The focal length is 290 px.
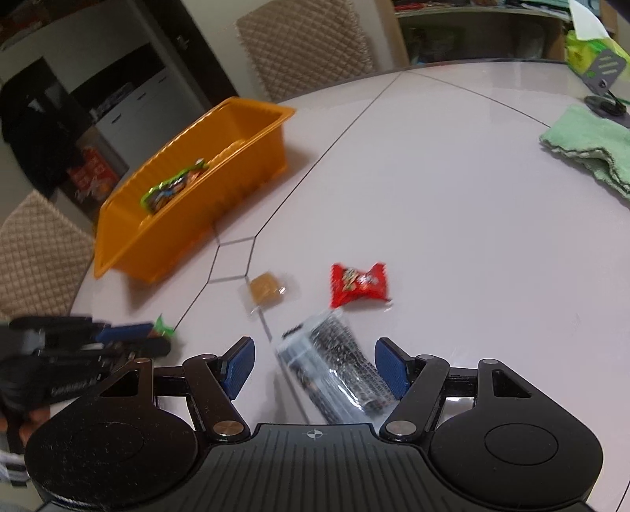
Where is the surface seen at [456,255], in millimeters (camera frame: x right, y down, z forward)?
(102, -12, 193)

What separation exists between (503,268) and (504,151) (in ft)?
0.461

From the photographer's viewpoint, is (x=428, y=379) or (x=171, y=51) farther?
(x=171, y=51)

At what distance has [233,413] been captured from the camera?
63mm

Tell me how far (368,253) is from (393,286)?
36mm

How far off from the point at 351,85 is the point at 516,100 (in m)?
0.269

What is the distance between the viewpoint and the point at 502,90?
28.8 centimetres

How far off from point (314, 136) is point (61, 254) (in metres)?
0.941

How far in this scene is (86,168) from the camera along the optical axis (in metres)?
1.719

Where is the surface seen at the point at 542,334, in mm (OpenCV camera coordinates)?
(142, 39, 139)

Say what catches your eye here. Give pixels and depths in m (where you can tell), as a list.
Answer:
- red snack packet (358, 284): 0.190 m
- clear black-and-white packet (335, 366)

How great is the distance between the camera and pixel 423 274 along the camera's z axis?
0.642ft

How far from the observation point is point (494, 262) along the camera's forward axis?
17.8 centimetres

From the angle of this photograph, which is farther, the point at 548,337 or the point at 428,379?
the point at 548,337

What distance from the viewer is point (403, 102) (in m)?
0.336

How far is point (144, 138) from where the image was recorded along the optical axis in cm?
203.0

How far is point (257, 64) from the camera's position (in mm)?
882

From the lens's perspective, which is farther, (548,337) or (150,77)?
(150,77)
